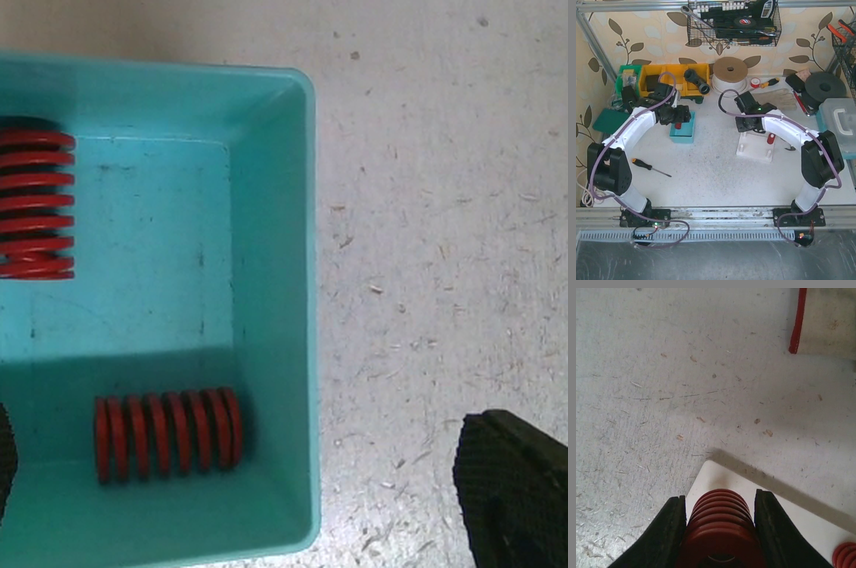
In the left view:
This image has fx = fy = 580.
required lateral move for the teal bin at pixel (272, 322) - Right
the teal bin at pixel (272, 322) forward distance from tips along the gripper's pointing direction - 0.10 metres
